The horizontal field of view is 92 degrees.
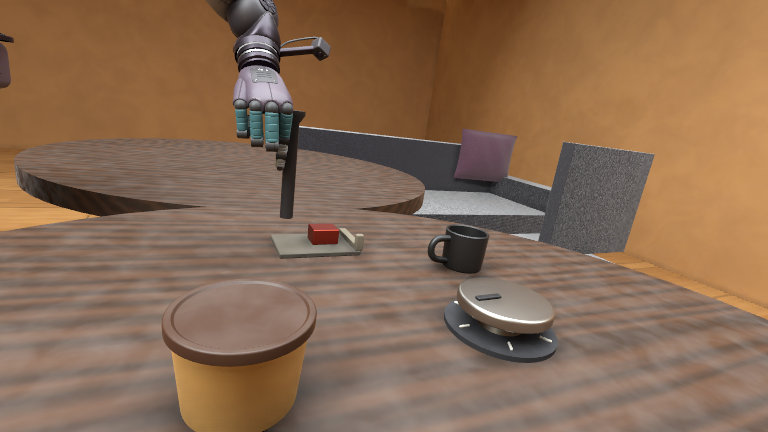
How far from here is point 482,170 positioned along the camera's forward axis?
3071 mm

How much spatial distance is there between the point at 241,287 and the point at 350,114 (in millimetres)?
6053

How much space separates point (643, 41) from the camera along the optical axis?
343.0 centimetres

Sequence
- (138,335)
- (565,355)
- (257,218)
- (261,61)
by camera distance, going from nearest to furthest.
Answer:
(138,335)
(565,355)
(261,61)
(257,218)

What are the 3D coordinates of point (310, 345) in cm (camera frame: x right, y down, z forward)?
(-7.2, 12.7, 36.3)

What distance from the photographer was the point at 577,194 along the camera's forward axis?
1555 mm

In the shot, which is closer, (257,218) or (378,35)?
(257,218)

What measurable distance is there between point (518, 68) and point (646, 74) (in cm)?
165.4

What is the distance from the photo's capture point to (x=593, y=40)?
3.871m

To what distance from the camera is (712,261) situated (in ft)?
9.703

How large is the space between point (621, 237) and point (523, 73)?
3561 millimetres

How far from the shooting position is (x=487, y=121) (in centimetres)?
530.9

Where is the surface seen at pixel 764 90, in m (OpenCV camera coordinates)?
(2.753, -0.908, 2.688)

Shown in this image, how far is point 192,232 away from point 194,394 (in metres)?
0.425

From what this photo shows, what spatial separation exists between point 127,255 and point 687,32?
13.827ft

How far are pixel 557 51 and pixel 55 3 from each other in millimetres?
5790

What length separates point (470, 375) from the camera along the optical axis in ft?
1.153

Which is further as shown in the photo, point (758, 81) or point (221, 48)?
point (221, 48)

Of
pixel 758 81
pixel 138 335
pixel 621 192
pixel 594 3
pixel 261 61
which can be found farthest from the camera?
pixel 594 3

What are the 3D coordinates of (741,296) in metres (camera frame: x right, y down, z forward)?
(2.691, 0.606, 2.797)

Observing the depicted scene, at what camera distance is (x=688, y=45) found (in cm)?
311.2

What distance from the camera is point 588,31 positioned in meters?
3.921

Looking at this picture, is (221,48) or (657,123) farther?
(221,48)
